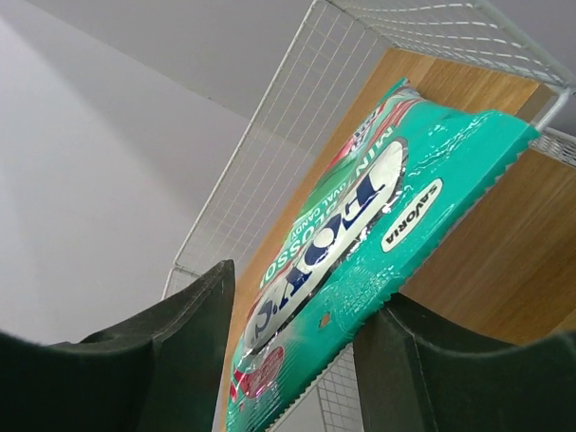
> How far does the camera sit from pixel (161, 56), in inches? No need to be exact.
27 inches.
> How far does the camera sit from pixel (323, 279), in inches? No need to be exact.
5 inches.
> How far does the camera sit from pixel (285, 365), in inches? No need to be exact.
5 inches.
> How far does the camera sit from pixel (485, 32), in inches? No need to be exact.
6 inches.
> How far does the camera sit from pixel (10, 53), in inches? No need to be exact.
24 inches.
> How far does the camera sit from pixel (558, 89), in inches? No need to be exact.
6 inches.
